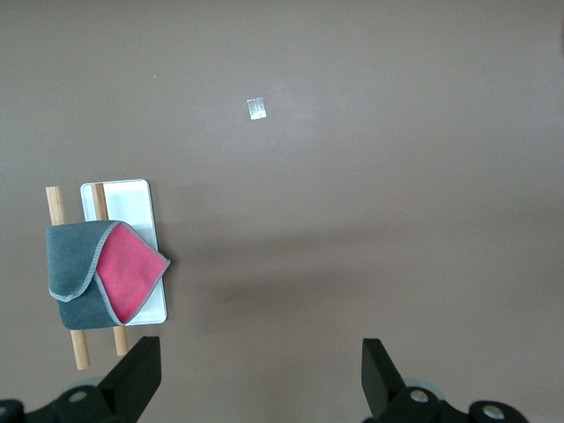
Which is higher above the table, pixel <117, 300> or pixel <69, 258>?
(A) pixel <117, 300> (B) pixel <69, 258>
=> (B) pixel <69, 258>
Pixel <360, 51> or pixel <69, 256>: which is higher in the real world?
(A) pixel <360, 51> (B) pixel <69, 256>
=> (B) pixel <69, 256>
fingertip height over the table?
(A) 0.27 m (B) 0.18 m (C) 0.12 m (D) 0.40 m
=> (D) 0.40 m
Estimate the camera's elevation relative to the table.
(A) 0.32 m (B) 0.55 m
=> (B) 0.55 m
